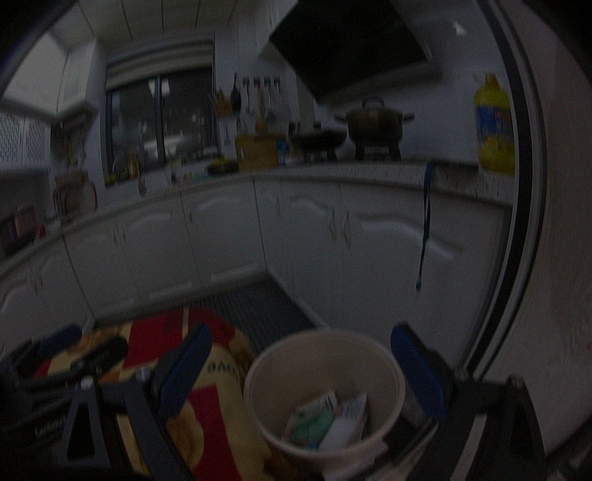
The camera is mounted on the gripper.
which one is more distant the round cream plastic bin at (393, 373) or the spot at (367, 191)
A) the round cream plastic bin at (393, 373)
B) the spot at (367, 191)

B

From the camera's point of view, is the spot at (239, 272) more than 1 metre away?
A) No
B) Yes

B

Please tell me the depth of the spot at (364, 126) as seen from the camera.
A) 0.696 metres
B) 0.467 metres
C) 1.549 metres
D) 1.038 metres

A

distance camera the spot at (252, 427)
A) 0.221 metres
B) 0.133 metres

A

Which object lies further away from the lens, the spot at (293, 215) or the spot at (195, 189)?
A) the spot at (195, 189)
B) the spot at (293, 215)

A

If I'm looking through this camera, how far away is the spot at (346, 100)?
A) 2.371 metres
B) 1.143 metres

B

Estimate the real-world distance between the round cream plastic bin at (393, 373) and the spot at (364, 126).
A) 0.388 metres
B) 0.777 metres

B

